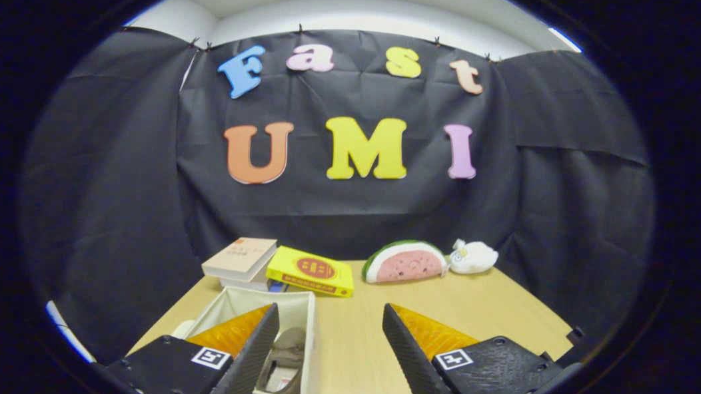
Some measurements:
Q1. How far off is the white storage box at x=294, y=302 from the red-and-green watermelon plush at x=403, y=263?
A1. 40.4 centimeters

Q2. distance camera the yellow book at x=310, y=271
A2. 59.5 centimeters

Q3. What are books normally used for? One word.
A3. Reading

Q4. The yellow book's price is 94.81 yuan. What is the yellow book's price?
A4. 94.81 yuan

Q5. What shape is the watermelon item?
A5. It is shaped like a half-round slice with a curved top.

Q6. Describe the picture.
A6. A two-fingered gripper is over a wooden table with books, a white box, a watermelon plush and a white plush, in front of a black curtain with colourful letters.

